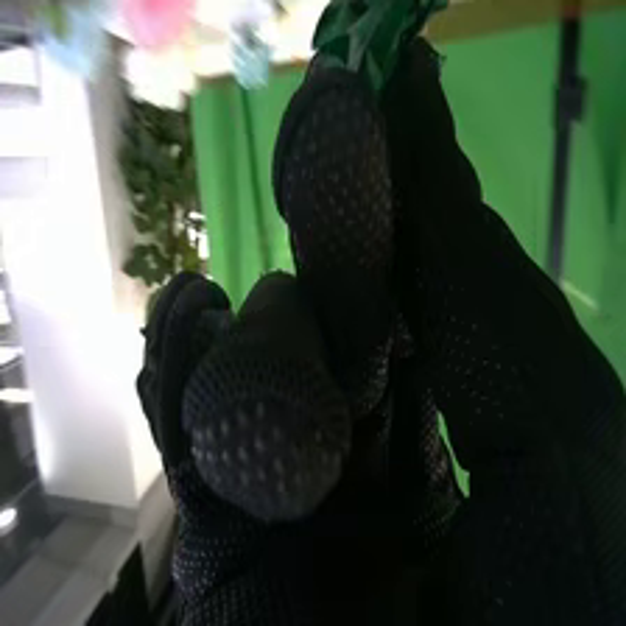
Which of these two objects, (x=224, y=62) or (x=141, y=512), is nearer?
(x=224, y=62)

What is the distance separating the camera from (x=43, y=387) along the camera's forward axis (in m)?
2.800

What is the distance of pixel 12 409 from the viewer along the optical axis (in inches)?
112.27

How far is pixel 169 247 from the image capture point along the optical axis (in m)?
2.958

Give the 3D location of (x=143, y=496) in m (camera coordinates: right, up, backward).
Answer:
(-1.594, -0.963, -2.901)

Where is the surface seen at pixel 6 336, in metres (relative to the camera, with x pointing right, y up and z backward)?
(-2.721, -0.128, -2.759)

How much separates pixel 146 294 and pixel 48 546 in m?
1.444

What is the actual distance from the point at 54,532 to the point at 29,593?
14.76 inches

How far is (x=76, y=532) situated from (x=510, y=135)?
11.860 ft

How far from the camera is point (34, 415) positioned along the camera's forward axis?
2.845 meters

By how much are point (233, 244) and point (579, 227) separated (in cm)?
135.6

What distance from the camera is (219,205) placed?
1.409 m

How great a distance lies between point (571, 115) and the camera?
0.405 m

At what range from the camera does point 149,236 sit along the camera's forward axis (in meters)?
2.870

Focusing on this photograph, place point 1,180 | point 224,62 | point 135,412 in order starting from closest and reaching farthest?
point 224,62 → point 1,180 → point 135,412

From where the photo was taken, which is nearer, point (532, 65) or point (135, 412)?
point (532, 65)

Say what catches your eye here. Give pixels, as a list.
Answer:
- pink bloom [157, 18]

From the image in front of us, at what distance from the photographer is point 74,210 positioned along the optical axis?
8.401 feet
